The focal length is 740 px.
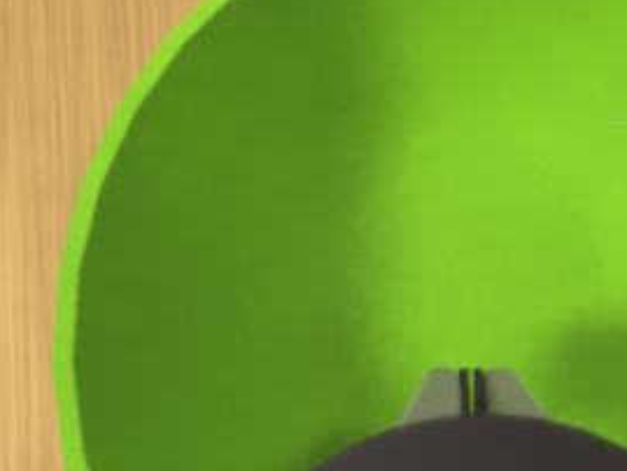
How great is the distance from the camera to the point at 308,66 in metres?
0.17

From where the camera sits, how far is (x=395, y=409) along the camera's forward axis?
0.18 m

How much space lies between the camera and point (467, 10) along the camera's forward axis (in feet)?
0.56

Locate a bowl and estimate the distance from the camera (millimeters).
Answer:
[476,222], 188 millimeters

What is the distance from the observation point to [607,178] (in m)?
0.19
